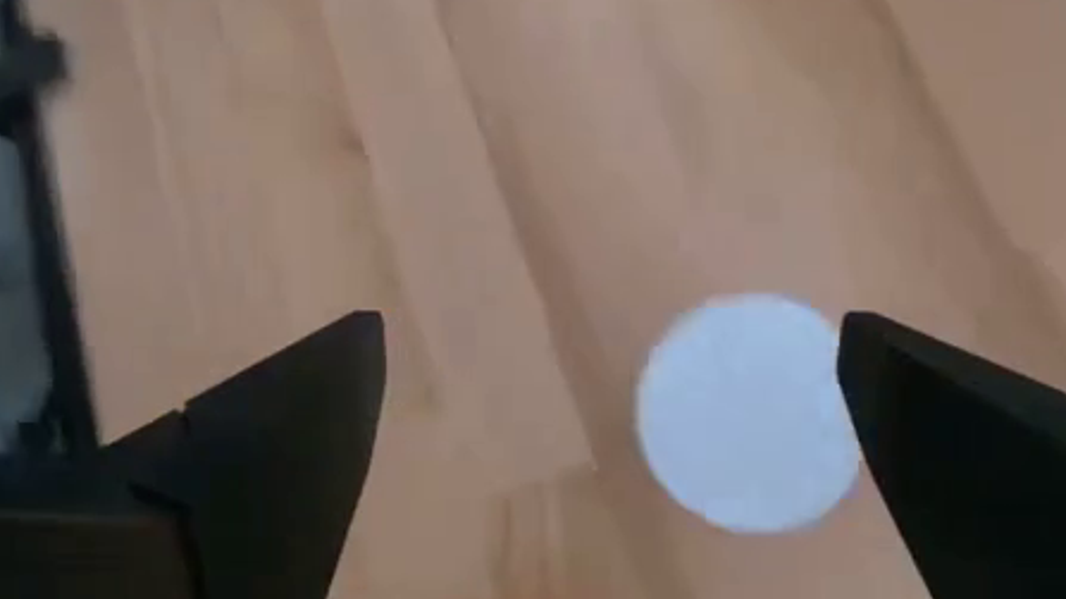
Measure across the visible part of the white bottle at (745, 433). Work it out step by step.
Real size ≈ 4.4 cm
Endpoints: (721, 297), (764, 534)
Size in pixels = sqrt((764 - 721)^2 + (534 - 297)^2) = 241 px
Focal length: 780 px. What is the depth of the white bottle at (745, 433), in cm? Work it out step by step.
Distance from the camera = focal length * real size / size in pixels = 780 * 4.4 / 241 = 14.2 cm
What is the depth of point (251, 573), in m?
0.069
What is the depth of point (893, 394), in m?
0.093
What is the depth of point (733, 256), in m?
0.245
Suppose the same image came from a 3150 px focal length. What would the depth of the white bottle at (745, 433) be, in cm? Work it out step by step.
Distance from the camera = focal length * real size / size in pixels = 3150 * 4.4 / 241 = 57.5 cm
